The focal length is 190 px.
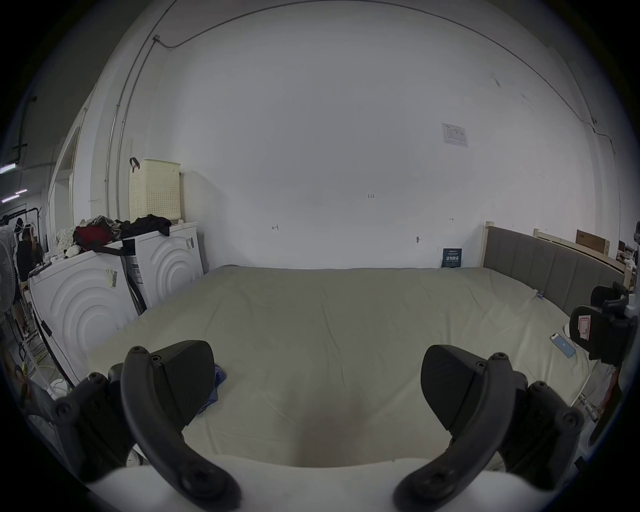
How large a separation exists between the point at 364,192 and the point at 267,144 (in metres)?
0.729

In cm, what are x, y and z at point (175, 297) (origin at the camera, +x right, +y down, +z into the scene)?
(-71.6, 20.3, 74.5)

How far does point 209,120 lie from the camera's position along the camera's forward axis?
3.485ft

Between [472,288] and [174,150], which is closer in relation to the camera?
[472,288]

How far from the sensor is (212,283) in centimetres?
94.1

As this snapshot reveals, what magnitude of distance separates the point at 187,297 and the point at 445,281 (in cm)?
134.6

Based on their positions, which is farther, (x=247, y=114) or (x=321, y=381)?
(x=247, y=114)

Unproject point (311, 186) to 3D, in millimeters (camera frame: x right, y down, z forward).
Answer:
(-56, -451, 1159)

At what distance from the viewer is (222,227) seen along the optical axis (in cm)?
128.0

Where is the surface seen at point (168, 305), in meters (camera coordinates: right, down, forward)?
(-0.706, 0.226, 0.674)

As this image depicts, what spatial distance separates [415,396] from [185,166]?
74.75 inches

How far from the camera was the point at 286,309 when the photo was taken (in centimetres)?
70.7

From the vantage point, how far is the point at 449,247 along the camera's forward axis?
117.3 centimetres

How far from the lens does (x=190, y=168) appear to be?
3.860 feet

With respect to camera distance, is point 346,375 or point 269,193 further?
point 269,193

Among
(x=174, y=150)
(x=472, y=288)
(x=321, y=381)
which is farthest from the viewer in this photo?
(x=174, y=150)

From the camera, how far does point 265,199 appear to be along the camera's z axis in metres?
1.204

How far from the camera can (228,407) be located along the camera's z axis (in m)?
0.294

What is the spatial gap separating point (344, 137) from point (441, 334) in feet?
3.900

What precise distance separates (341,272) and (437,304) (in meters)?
0.568

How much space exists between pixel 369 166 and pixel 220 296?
1133mm

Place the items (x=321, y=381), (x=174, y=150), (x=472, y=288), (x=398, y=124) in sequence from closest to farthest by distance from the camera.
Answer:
(x=321, y=381) < (x=472, y=288) < (x=398, y=124) < (x=174, y=150)

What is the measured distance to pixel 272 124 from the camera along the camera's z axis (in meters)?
1.063
